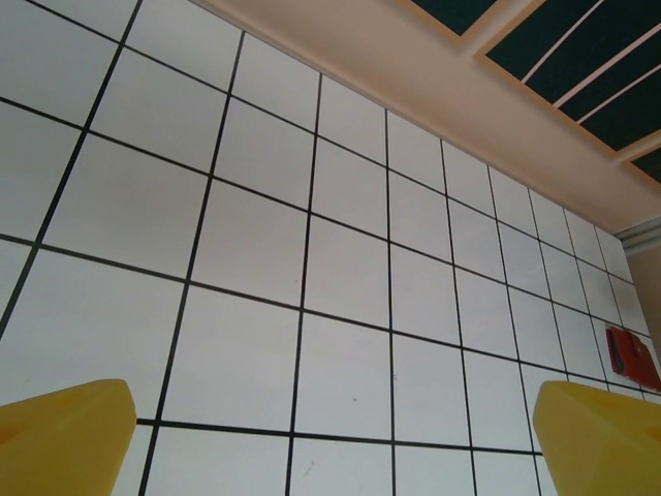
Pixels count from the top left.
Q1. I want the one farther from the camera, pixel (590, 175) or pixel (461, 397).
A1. Pixel (590, 175)

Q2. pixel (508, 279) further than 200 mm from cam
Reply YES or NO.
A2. YES

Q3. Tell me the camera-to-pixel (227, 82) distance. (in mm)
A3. ~407 mm

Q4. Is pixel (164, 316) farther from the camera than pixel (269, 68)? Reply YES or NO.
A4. NO

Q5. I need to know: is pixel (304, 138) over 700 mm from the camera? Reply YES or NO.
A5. NO

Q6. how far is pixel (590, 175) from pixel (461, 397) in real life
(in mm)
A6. ~491 mm

